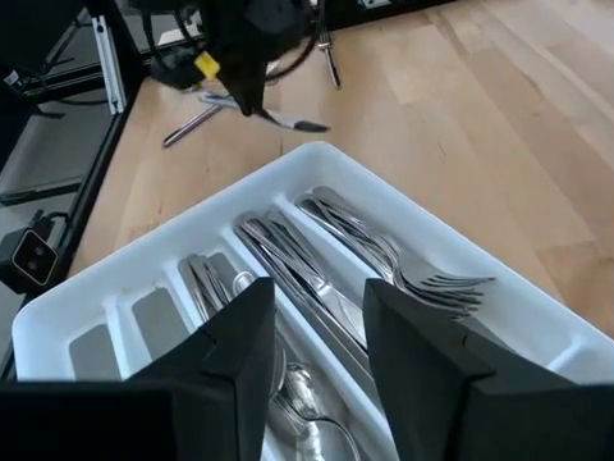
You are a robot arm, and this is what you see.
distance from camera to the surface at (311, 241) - 0.358 m
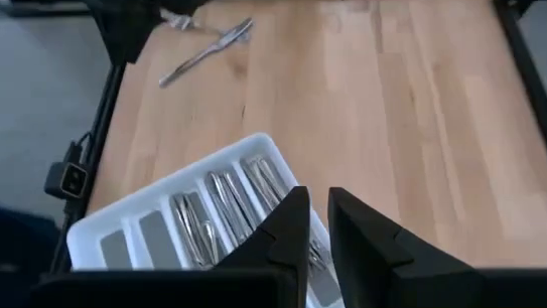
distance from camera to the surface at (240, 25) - 0.653 m
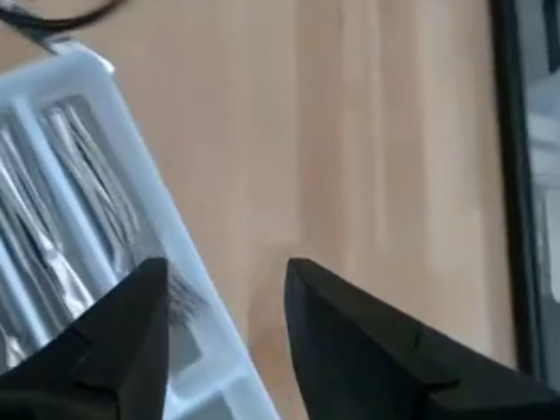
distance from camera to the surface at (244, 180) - 0.476 m
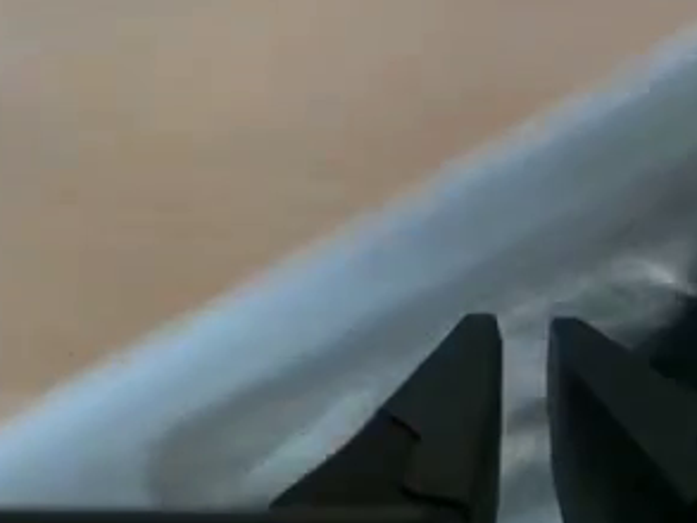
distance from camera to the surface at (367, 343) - 0.176 m
